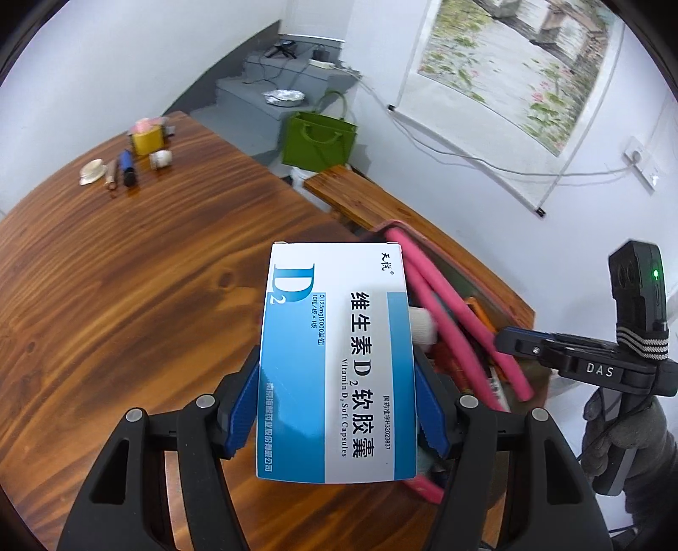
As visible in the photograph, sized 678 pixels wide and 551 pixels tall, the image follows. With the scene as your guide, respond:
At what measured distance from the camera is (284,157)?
1.068 metres

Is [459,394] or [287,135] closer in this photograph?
[459,394]

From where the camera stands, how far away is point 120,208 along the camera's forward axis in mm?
281

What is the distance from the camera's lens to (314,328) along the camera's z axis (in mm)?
107

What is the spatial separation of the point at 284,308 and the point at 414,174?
46.12 inches

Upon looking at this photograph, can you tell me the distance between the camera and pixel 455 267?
0.799 ft

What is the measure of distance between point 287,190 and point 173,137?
0.335 meters

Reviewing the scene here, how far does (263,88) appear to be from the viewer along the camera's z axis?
3.877ft

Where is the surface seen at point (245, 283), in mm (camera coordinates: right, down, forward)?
(-90, -2, 254)

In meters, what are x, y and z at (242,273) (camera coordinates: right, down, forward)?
(-0.095, -0.012, 0.260)

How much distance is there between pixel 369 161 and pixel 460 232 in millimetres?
595

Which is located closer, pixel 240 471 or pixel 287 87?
pixel 240 471

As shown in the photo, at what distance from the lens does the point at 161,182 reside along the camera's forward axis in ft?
1.063

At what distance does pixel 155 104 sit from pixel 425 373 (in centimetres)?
195.6

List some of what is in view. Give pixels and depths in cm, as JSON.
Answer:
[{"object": "yellow box", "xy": [146, 142], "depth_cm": 34.8}, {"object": "white jar", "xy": [161, 160], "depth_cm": 32.9}, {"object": "blue pen", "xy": [126, 168], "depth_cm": 30.1}, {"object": "pink-rimmed container", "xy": [384, 226], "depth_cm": 25.1}]

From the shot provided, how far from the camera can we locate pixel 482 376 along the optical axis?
184 mm

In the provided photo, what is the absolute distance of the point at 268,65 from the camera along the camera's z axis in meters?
1.125
